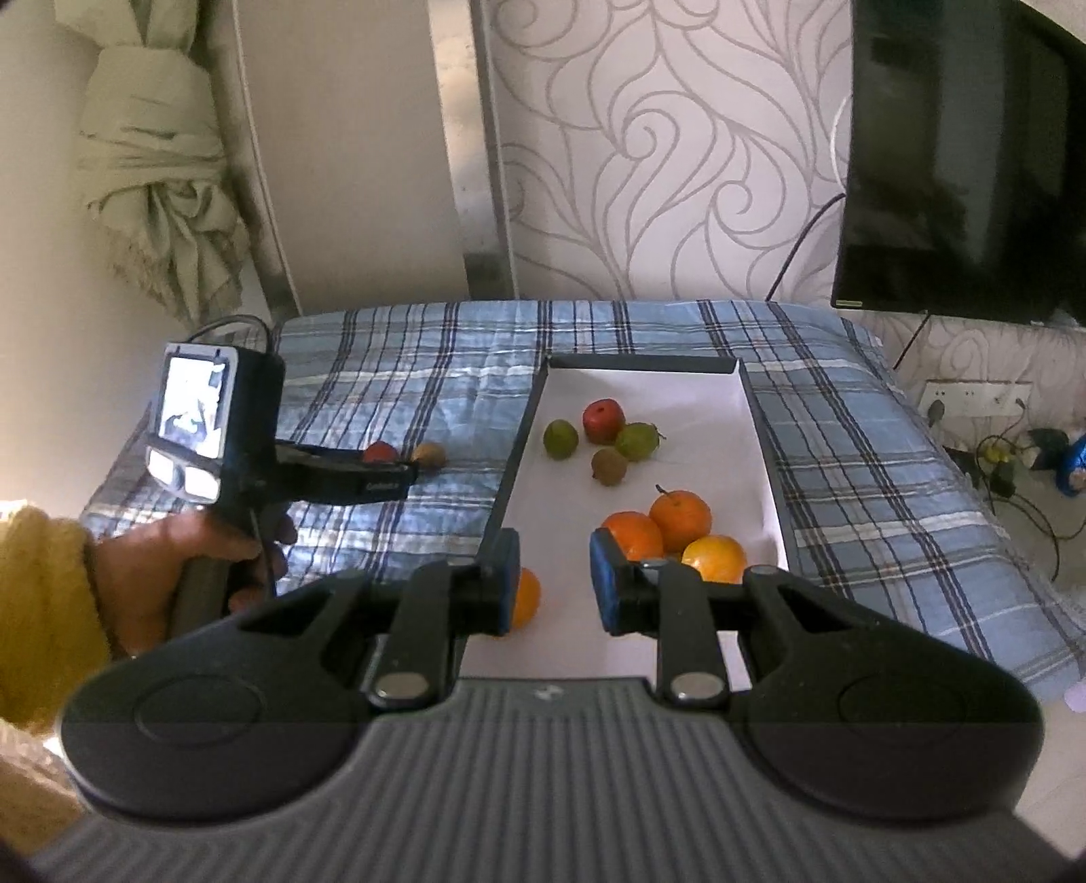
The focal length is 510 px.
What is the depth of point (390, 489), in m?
0.294
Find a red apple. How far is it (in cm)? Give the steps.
Position in the image: (601, 418)
Edges: (582, 421), (624, 421)
Size in pixels = 624 - 582 = 42 px
True size: about 3.2 cm
Distance from the camera = focal length * true size / size in pixels = 510 * 3.2 / 42 = 38.9 cm
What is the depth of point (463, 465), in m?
0.395
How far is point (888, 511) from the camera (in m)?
0.311
